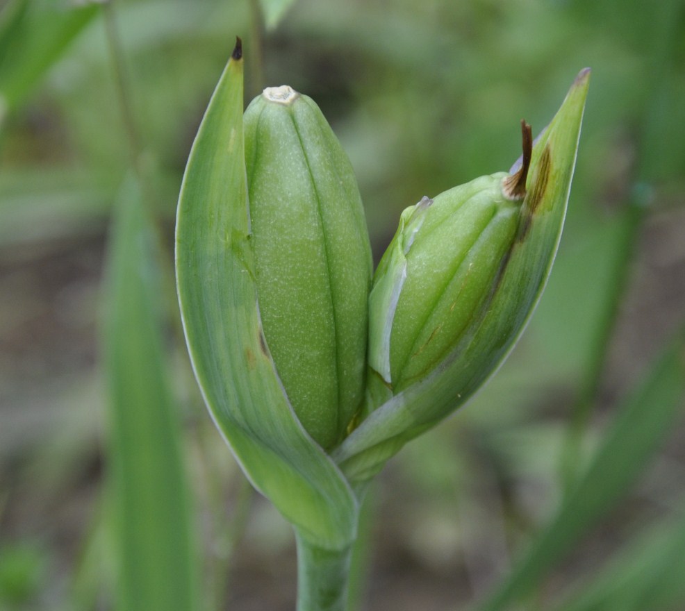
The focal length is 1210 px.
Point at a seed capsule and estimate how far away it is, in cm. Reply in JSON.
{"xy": [308, 258], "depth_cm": 15.8}
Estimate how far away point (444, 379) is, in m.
0.16
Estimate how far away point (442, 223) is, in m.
0.16
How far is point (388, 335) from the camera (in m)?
0.16
